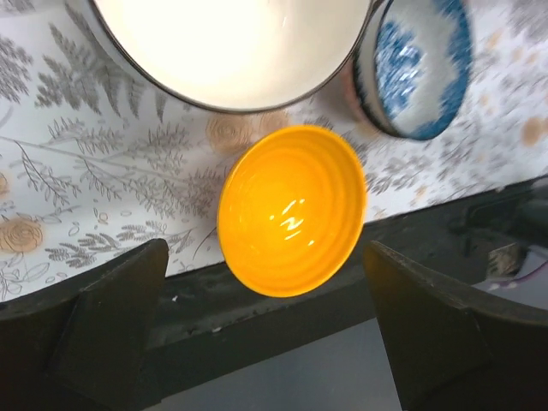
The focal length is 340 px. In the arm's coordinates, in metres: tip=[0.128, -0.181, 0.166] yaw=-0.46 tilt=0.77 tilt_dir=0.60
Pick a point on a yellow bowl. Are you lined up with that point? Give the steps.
Yellow bowl: pixel (292, 205)
Where the gripper would land if it went straight down: (217, 214)
Gap right in the image ≈ 0.076 m
Gap up in the image ≈ -0.009 m (as if seen from straight overhead; perspective puts the point's pixel above the landing spot)
Image right, in the arm's axes = (cos(yaw), sin(yaw)) = (cos(-0.46), sin(-0.46)) = (0.896, -0.444)
Image up, in the arm's axes = (-sin(yaw), cos(yaw)) = (0.444, 0.896)
Move = gap right × image right + gap up × image up = 0.076 × (0.896, -0.444) + (-0.009) × (0.444, 0.896) = (0.064, -0.042) m
New position = tip + move = (0.128, -0.181) + (0.064, -0.042) = (0.192, -0.223) m
Distance to move = √(0.064² + (-0.042)²) = 0.077 m
Lined up (within 0.02 m)? 0.077 ≥ 0.02, so no
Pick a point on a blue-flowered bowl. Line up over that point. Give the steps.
Blue-flowered bowl: pixel (412, 68)
Where the gripper would land if it went straight down: (217, 214)
Gap right in the image ≈ 0.195 m
Gap up in the image ≈ 0.108 m
Image right, in the arm's axes = (cos(yaw), sin(yaw)) = (cos(-0.46), sin(-0.46)) = (0.896, -0.444)
Image up, in the arm's axes = (-sin(yaw), cos(yaw)) = (0.444, 0.896)
Move = gap right × image right + gap up × image up = 0.195 × (0.896, -0.444) + 0.108 × (0.444, 0.896) = (0.223, 0.010) m
New position = tip + move = (0.128, -0.181) + (0.223, 0.010) = (0.351, -0.171) m
Distance to move = √(0.223² + 0.010²) = 0.223 m
Lined up before moving (within 0.02 m)? 0.223 ≥ 0.02, so no
